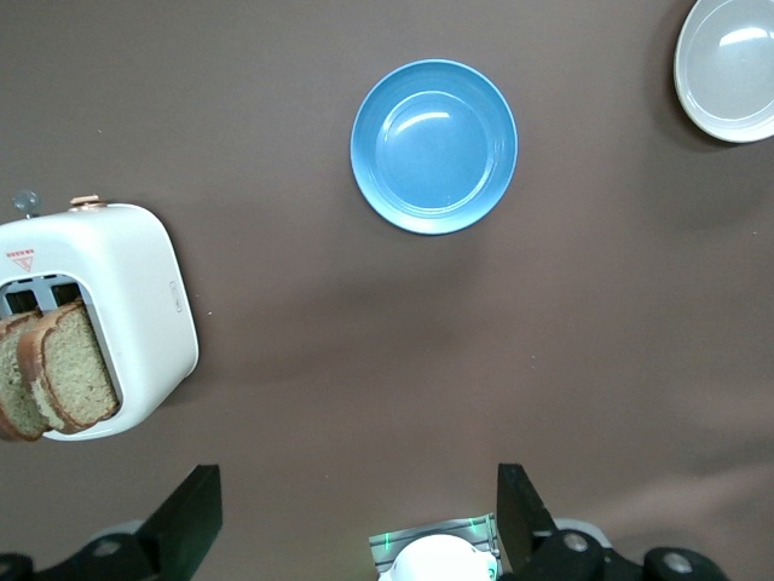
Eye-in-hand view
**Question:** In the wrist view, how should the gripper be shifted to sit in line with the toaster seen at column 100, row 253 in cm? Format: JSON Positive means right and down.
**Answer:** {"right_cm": -26.1, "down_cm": -7.8}

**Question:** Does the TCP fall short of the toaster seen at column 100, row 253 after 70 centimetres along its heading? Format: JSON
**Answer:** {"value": false}

